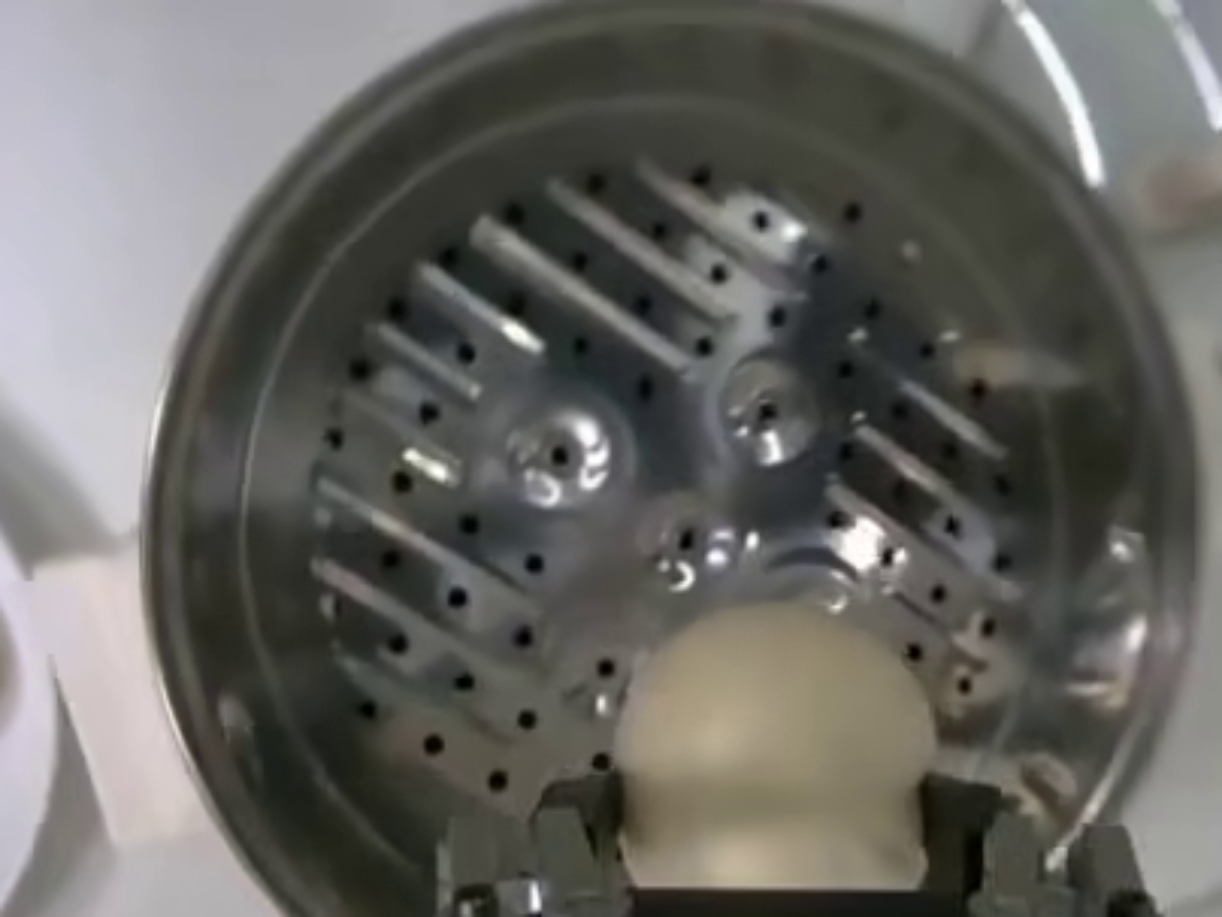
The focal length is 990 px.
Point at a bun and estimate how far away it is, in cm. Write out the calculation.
Position in the image: (778, 752)
Endpoints: (618, 746), (936, 746)
Apparent size = 936 - 618 = 318 px
Real size ≈ 7.5 cm
Depth = focal length · real size / apparent size = 990 · 7.5 / 318 = 23.3 cm
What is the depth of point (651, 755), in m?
0.228
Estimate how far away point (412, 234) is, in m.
0.303
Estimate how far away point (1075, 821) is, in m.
0.299
